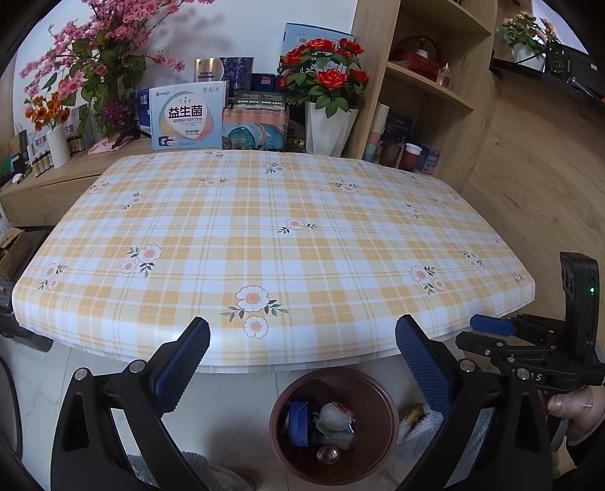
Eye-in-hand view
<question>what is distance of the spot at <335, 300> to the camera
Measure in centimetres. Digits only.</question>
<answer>29</answer>
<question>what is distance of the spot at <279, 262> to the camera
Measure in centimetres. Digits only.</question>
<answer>32</answer>
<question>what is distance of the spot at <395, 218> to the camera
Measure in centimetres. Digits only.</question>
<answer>47</answer>
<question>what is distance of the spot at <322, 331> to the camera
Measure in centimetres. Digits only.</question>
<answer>26</answer>
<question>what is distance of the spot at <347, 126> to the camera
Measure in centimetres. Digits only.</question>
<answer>66</answer>
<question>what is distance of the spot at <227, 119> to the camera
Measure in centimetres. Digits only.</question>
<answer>59</answer>
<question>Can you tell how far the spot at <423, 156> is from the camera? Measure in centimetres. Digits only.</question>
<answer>84</answer>
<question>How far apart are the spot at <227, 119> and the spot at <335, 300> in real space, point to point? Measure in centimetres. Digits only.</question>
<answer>60</answer>
